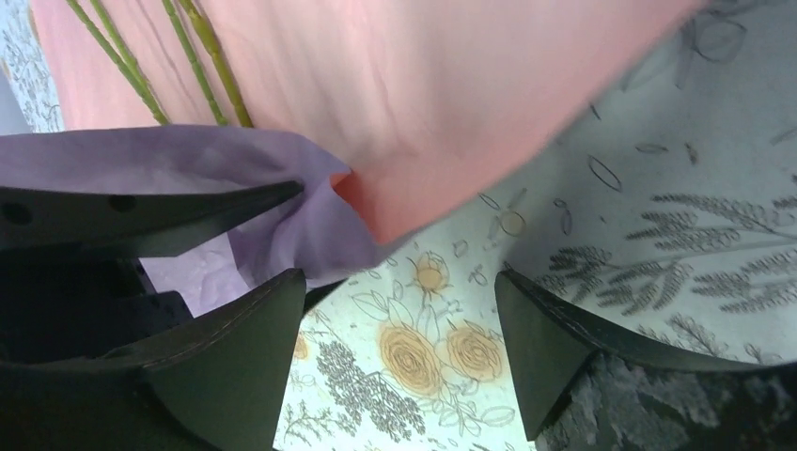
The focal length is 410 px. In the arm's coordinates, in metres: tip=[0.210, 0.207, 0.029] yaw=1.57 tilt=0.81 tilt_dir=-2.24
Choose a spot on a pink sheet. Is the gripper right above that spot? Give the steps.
Pink sheet: pixel (432, 88)
Spot straight below the gripper: (442, 254)
Offset right in the image ≈ -0.006 m
Offset up in the image ≈ 0.064 m
Image right, in the arm's axes = (cos(yaw), sin(yaw)) = (cos(1.57), sin(1.57)) = (0.001, 1.000)
Image up, in the arm's axes = (-sin(yaw), cos(yaw)) = (-1.000, 0.001)
Move = offset right · image right + offset up · image up = -0.006 · (0.001, 1.000) + 0.064 · (-1.000, 0.001) = (-0.064, -0.006) m
New position = tip + move = (0.210, 0.207) + (-0.064, -0.006) = (0.146, 0.201) m
Distance to move = √((-0.064)² + (-0.006)²) = 0.064 m
Lined up (within 0.02 m)? 0.064 ≥ 0.02, so no
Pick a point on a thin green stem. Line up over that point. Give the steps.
Thin green stem: pixel (186, 44)
Spot straight below the gripper: (442, 254)
Offset right in the image ≈ -0.177 m
Offset up in the image ≈ 0.083 m
Image right, in the arm's axes = (cos(yaw), sin(yaw)) = (cos(1.57), sin(1.57)) = (0.001, 1.000)
Image up, in the arm's axes = (-sin(yaw), cos(yaw)) = (-1.000, 0.001)
Move = offset right · image right + offset up · image up = -0.177 · (0.001, 1.000) + 0.083 · (-1.000, 0.001) = (-0.083, -0.177) m
New position = tip + move = (0.210, 0.207) + (-0.083, -0.177) = (0.127, 0.030) m
Distance to move = √((-0.083)² + (-0.177)²) = 0.195 m
Already lined up (within 0.02 m)? 0.195 ≥ 0.02, so no
